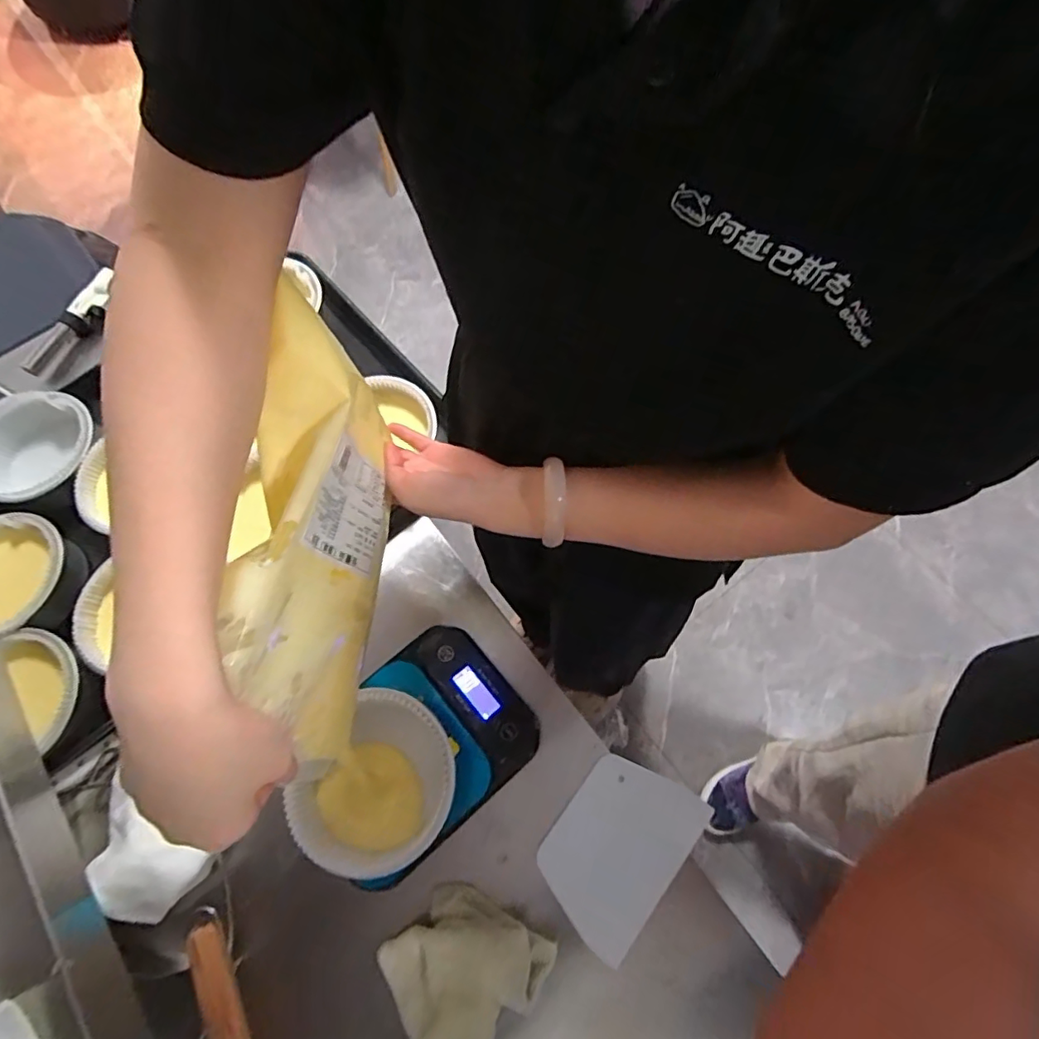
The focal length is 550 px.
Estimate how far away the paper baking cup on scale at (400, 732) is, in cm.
47.0
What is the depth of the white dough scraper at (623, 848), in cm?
49.6
